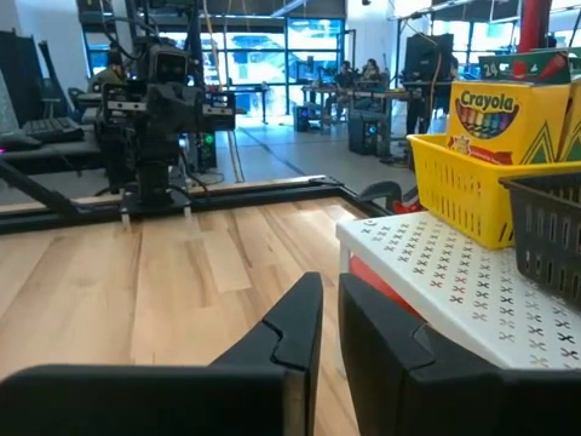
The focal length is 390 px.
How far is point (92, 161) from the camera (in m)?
1.150
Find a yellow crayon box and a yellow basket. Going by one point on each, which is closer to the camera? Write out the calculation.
Yellow crayon box: pixel (507, 110), depth ≈ 23.0 cm
Yellow basket: pixel (464, 195), depth ≈ 25.4 cm
Depths: 23.0 < 25.4
Closer to the camera: yellow crayon box
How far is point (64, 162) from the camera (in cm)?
113.7
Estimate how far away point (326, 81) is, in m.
4.563
